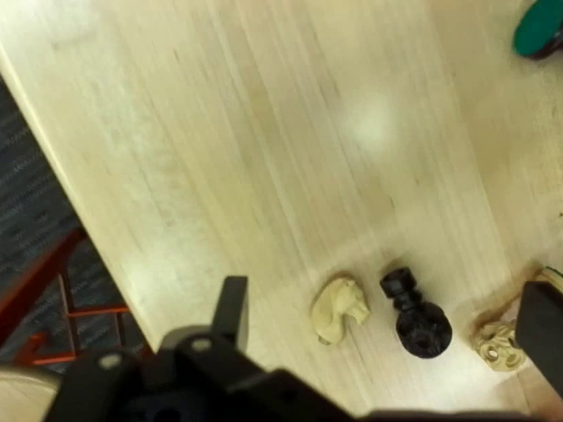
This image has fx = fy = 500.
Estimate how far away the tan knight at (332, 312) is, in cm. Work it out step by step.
Physical size ≈ 3.3 cm
Edges: (313, 329), (361, 289)
Size in pixels = √((361 − 313)² + (329 − 289)²) = 62 px
Distance from the camera = focal length × physical size ÷ size in pixels = 500 × 3.3 ÷ 62 = 26.6 cm
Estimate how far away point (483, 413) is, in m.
0.279
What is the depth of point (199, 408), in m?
0.111
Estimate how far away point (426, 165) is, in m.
0.243
